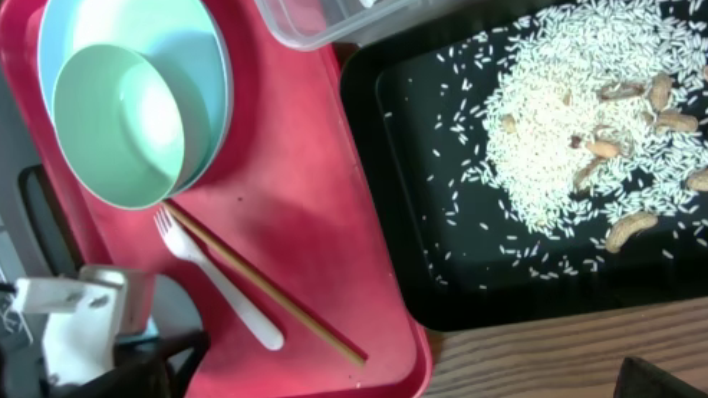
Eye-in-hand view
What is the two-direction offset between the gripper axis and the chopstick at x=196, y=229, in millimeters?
It's 163 mm left and 105 mm down in the gripper's frame.

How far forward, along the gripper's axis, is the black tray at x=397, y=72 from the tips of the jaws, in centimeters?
Approx. 24.7 cm.

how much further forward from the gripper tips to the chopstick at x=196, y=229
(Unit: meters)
0.271 m or so.

